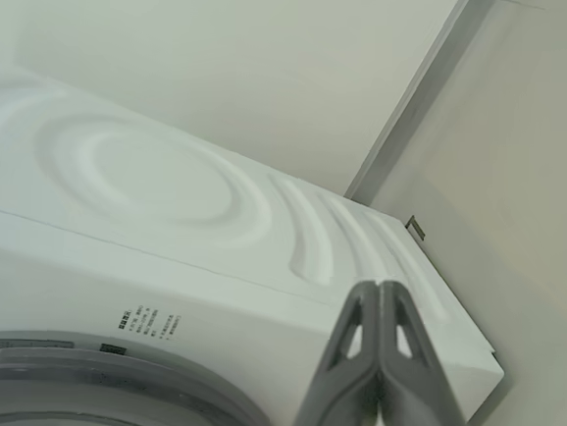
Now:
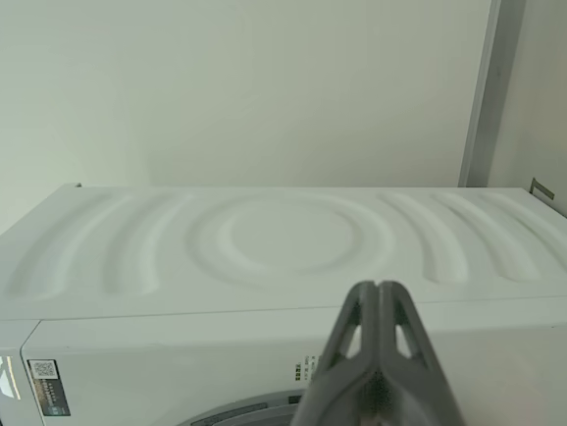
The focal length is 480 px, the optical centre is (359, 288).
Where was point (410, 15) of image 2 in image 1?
[357, 22]
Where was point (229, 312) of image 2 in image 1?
[66, 231]
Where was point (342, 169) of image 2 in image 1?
[240, 137]
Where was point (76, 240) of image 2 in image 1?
out of view
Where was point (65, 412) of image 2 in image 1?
out of view
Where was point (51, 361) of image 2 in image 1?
out of view
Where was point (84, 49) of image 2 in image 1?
out of view
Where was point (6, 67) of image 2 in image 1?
out of view
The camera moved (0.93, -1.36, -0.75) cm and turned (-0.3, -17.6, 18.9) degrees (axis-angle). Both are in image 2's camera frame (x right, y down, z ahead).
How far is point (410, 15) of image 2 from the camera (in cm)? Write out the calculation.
In image 1: (357, 22)
Lens distortion: small
With the camera's turn undone = (357, 22) rotated by (0.3, 17.6, -18.9) degrees = (415, 5)
Disparity in y = 5 - 15 = -10 px
Pixels from centre = 5 - 288 = -283 px
Depth = (focal length * move down - pixels from centre * move ahead) / disparity = (480 * (-1.36) - (-283) * (-0.75)) / (-10) = (-652.8 - 212.25) / (-10) = -865.05 / (-10) = 86.5 cm
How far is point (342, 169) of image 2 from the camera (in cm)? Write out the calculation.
In image 1: (240, 137)
Lens distortion: small
With the camera's turn undone = (240, 137) rotated by (0.3, 17.6, -18.9) degrees = (346, 162)
Disparity in y = 162 - 169 = -7 px, too small to triangulate
Depth by eye ~ 99.0 cm
